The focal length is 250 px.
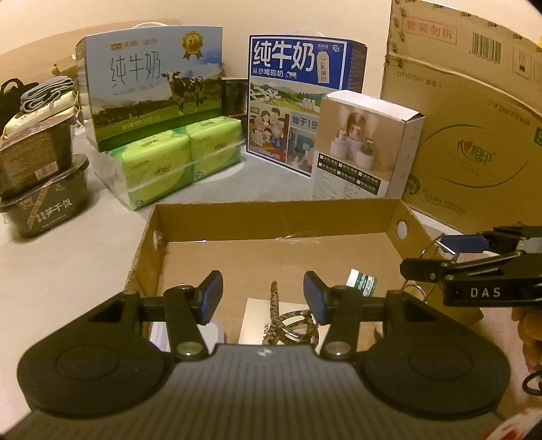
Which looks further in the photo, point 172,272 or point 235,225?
point 235,225

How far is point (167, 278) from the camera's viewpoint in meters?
0.278

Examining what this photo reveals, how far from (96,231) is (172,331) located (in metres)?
0.360

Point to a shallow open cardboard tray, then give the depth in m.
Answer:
(271, 219), 0.324 m

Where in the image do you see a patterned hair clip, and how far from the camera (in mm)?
(281, 322), 210 mm

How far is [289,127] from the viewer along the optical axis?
19.10 inches

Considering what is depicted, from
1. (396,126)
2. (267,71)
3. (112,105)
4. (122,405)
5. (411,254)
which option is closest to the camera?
(122,405)

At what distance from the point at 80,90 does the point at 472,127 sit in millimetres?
690

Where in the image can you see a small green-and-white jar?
(360,282)

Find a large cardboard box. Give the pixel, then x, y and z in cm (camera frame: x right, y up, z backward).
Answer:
(475, 135), at (34.8, 13.1, -29.4)

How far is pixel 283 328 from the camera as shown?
20.2cm

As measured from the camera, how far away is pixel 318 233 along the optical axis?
0.349 metres

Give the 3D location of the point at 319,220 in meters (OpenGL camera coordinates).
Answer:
(0.074, -0.007, -0.334)

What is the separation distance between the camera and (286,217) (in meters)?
0.325

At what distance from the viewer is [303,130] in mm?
466

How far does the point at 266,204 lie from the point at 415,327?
10.06 inches

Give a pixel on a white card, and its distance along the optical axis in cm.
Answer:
(251, 322), 23.8 cm

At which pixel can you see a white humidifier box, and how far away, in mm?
(368, 147), 315 mm

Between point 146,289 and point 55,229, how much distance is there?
27.0cm

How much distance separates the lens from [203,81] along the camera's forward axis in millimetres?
436

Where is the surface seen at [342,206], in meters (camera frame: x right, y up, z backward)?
(0.104, 0.011, -0.325)

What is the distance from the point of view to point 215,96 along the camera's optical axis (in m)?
0.477
